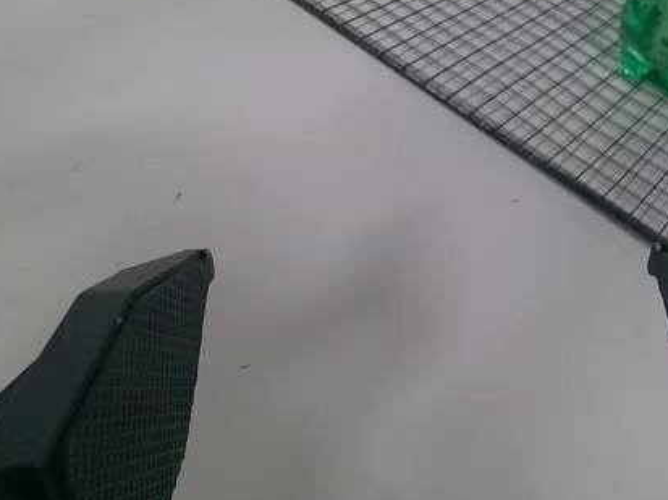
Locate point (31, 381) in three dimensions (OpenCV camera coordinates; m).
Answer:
(-0.031, 0.013, 0.067)

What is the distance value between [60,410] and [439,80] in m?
0.246

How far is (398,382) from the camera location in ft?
0.584

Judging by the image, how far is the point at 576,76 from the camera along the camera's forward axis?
0.987 ft

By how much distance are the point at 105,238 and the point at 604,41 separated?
0.269m

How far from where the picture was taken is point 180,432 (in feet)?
0.289

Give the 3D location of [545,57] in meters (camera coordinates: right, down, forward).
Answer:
(0.105, -0.095, 0.307)

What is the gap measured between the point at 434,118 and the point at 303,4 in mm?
91

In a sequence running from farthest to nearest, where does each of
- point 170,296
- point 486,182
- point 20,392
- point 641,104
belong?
point 641,104, point 486,182, point 170,296, point 20,392

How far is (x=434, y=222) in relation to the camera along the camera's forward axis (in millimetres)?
224

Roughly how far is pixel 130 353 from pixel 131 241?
13.2 centimetres

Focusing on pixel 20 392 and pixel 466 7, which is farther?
pixel 466 7

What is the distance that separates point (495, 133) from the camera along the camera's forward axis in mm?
264

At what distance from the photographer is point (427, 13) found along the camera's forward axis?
12.29 inches

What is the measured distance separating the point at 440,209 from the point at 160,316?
6.27 inches

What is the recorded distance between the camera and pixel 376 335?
18.7cm

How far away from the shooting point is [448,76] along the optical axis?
0.282m

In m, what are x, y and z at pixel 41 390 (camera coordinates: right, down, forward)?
(-0.029, 0.014, 0.065)

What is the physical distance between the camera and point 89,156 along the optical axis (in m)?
0.219

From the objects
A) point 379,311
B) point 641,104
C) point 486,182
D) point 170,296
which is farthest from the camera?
point 641,104

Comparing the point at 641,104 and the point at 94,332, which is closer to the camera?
the point at 94,332

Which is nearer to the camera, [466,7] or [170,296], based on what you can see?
[170,296]
